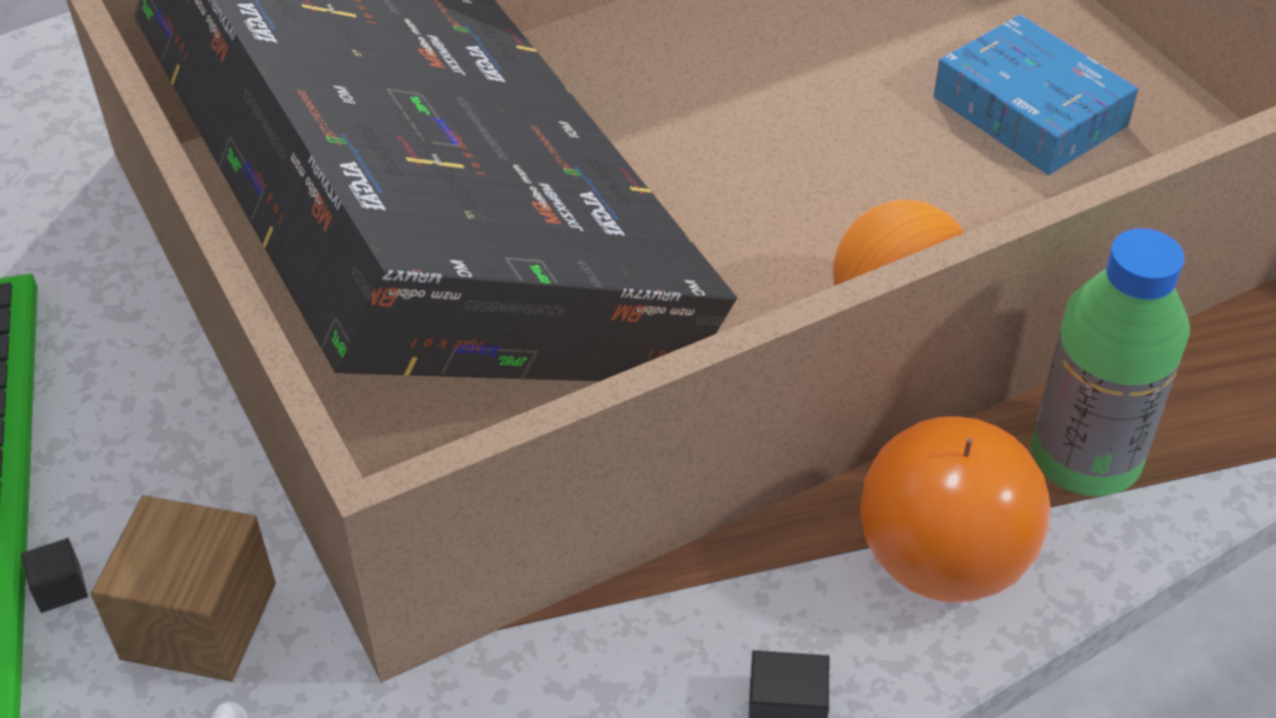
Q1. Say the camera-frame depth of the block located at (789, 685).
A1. 0.697 m.

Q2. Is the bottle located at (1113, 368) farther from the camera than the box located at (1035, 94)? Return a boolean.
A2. False

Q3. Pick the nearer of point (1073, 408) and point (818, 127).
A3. Point (1073, 408).

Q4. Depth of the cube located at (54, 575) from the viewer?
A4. 0.737 m.

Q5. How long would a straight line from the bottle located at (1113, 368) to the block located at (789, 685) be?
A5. 0.197 m.

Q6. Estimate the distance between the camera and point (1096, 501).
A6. 0.788 m.

